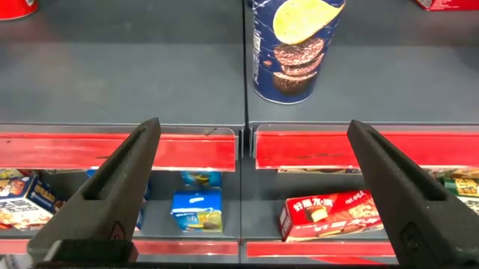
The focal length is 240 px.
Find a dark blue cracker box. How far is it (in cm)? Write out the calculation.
Pixel: (197, 205)
Opposite edges: (171, 210), (221, 210)
Span in pixels = 221 - 171 = 50 px
Real span ≈ 9.6 cm
Distance = focal length * real span / span in pixels = 240 * 9.6 / 50 = 46.1 cm
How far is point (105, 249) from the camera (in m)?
0.06
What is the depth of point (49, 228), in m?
0.07
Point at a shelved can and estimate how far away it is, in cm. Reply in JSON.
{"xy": [295, 22], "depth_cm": 20.0}
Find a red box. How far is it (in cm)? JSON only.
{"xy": [319, 216], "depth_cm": 49.2}
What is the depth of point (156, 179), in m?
0.63
